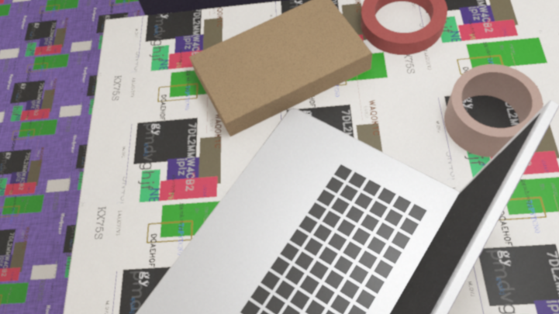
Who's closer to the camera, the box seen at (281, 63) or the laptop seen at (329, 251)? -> The laptop.
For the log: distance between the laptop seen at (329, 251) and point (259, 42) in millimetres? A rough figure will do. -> 291 mm.
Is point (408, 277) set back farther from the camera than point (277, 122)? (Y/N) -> N.
